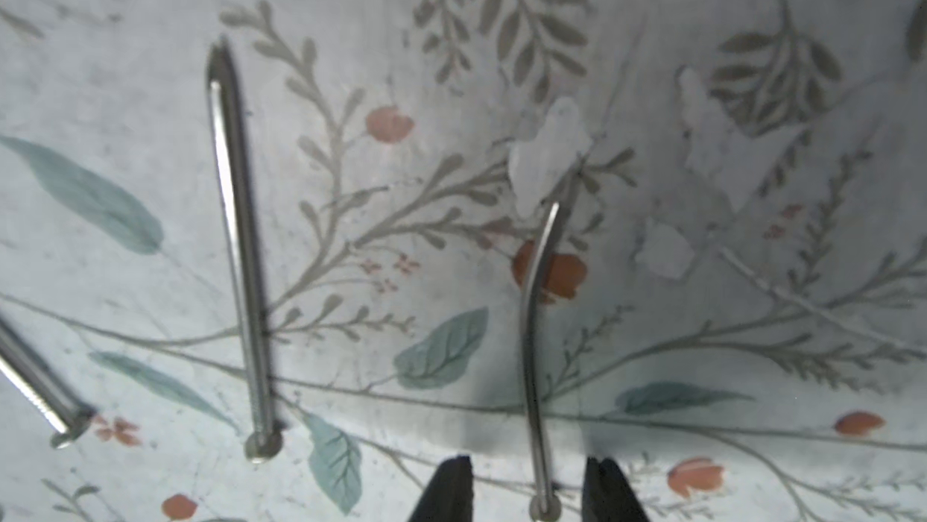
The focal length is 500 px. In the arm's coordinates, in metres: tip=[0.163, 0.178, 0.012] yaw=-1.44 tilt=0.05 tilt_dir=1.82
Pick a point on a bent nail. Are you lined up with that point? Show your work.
Bent nail: at (530, 351)
Spot straight below the gripper: (538, 446)
Gap right in the image: about -0.002 m
Gap up in the image: about 0.024 m
Image right, in the arm's axes = (cos(yaw), sin(yaw)) = (cos(-1.44), sin(-1.44)) = (0.130, -0.991)
Image up, in the arm's axes = (-sin(yaw), cos(yaw)) = (0.991, 0.130)
Move = gap right * image right + gap up * image up = -0.002 * (0.130, -0.991) + 0.024 * (0.991, 0.130) = (0.024, 0.005) m
Goal = tip + move = (0.163, 0.178) + (0.024, 0.005) = (0.187, 0.183) m
Distance to move = sqrt(0.024^2 + 0.005^2) = 0.025 m
Lined up (within 0.02 m)? 0.025 >= 0.02, so no
